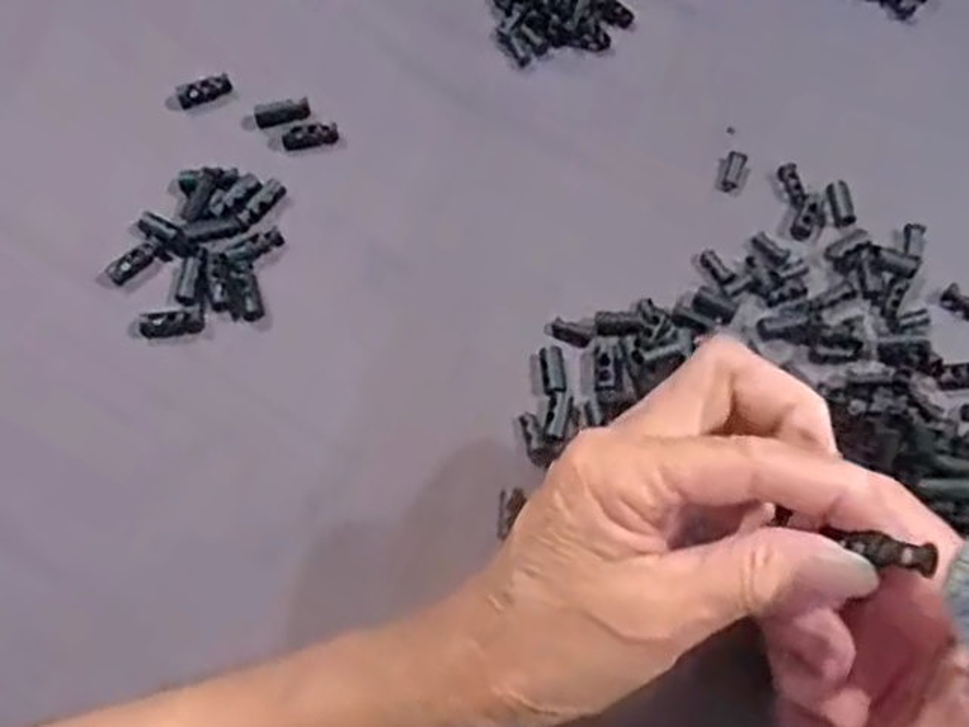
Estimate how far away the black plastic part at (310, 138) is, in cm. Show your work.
Opposite edges: (281, 140), (338, 130)
Physical span ≈ 2.6 cm
Span in pixels = √((338 - 281)² + (140 - 130)²) = 58 px
Focal length ≈ 940 px
Depth = focal length × physical span / span in pixels = 940 × 2.6 / 58 = 42.1 cm
